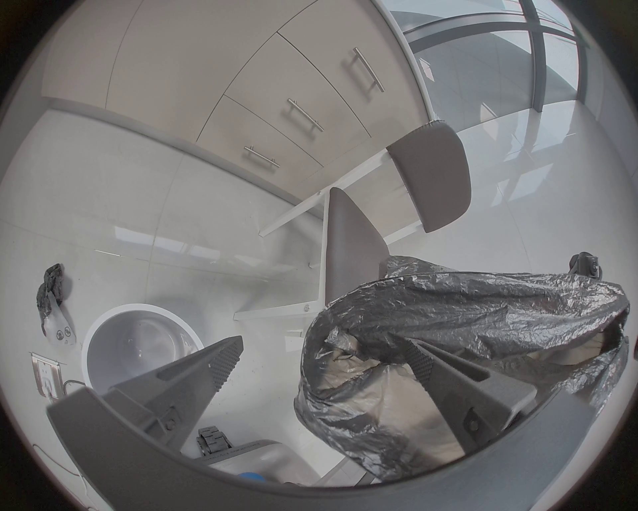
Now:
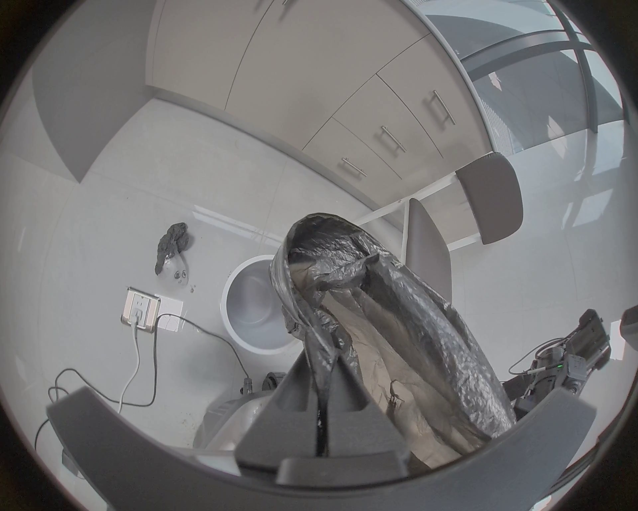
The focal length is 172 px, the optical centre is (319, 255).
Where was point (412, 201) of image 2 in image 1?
[333, 190]
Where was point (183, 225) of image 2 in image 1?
[58, 267]
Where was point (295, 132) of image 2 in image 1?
[183, 120]
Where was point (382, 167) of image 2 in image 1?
[297, 153]
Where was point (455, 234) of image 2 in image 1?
[391, 226]
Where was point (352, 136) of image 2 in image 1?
[253, 117]
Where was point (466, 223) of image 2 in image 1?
[402, 211]
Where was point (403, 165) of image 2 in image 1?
[322, 150]
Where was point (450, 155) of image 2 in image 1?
[379, 133]
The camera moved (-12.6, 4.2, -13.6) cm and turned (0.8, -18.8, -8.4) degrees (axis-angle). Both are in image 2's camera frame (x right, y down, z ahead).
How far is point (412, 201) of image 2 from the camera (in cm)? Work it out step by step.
Same point in image 1: (333, 190)
Lens distortion: too large to triangulate
Estimated depth ≈ 56.2 cm
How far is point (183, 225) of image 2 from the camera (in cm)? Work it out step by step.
Same point in image 1: (58, 267)
Lens distortion: too large to triangulate
Estimated depth ≈ 47.2 cm
